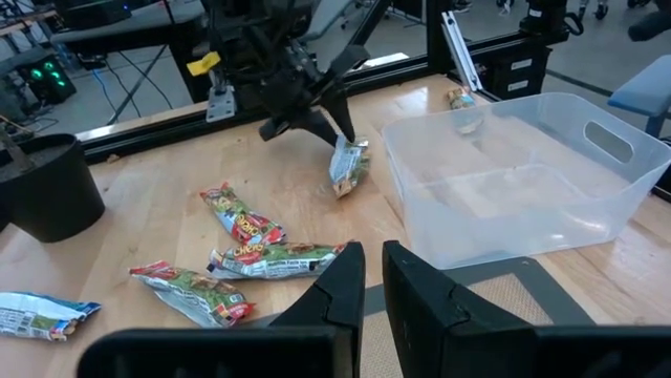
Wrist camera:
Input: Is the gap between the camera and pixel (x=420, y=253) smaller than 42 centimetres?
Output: yes
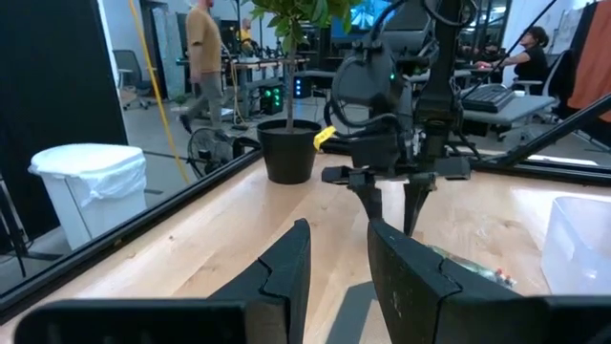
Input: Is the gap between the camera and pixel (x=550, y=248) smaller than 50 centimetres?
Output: yes
